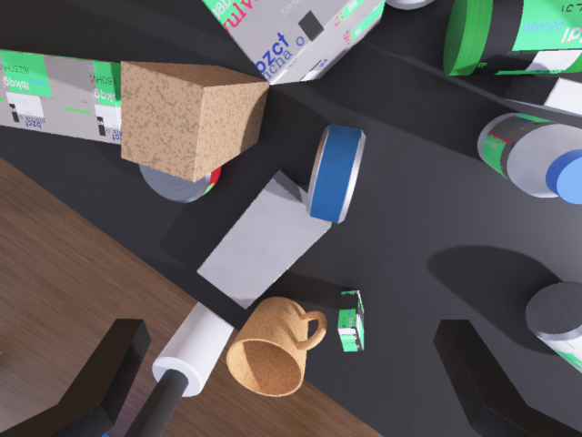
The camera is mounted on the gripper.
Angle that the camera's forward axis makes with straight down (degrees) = 28
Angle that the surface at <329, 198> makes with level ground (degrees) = 9
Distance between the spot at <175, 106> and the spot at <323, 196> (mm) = 124
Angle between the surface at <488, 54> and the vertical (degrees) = 57
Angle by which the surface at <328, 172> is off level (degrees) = 18
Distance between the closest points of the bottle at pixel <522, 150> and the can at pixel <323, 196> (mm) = 101
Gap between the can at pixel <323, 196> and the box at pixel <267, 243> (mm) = 6
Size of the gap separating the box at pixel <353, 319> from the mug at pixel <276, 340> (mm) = 16
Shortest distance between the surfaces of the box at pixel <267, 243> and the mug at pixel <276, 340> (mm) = 11
